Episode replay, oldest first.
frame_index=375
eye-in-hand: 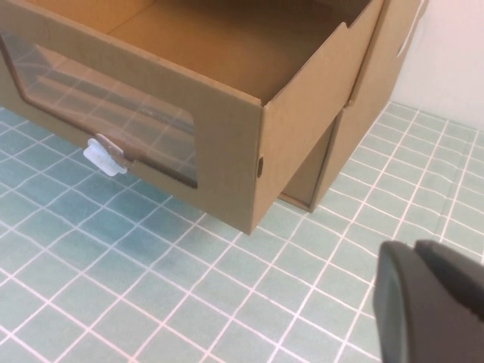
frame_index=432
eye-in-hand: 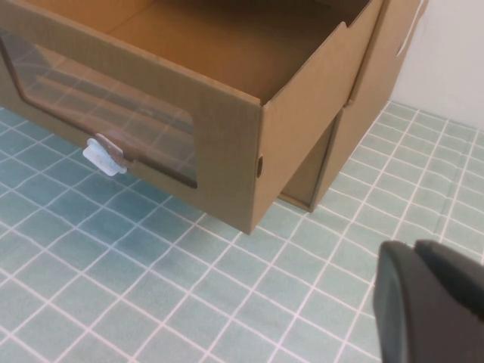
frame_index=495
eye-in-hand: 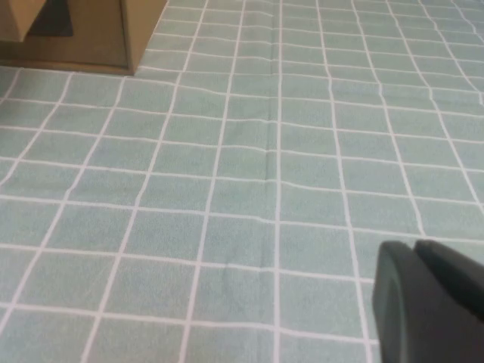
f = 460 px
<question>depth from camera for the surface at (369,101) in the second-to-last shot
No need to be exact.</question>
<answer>543 millimetres</answer>
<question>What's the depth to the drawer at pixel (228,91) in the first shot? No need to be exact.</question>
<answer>247 millimetres</answer>
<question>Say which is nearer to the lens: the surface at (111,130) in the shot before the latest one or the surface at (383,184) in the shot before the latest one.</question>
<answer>the surface at (111,130) in the shot before the latest one</answer>
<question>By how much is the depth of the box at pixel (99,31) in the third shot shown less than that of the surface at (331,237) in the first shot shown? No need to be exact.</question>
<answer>102 millimetres</answer>
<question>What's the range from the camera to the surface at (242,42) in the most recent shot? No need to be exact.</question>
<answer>509 millimetres</answer>
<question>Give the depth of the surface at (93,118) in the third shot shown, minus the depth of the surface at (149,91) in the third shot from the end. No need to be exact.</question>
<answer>103 millimetres</answer>
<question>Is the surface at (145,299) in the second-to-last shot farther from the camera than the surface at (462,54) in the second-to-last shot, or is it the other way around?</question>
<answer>the surface at (462,54) in the second-to-last shot</answer>
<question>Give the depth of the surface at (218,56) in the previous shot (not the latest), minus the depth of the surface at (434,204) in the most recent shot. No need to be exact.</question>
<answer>154 millimetres</answer>
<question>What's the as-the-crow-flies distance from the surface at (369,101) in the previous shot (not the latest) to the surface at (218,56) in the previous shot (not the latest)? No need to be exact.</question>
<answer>190 millimetres</answer>
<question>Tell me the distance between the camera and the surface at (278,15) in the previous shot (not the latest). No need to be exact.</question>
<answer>530 millimetres</answer>
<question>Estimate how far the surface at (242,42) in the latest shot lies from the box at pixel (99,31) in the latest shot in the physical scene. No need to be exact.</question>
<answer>162 millimetres</answer>
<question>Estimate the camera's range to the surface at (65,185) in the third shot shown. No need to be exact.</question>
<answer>324 millimetres</answer>
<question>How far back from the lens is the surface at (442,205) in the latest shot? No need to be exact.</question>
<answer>327 millimetres</answer>
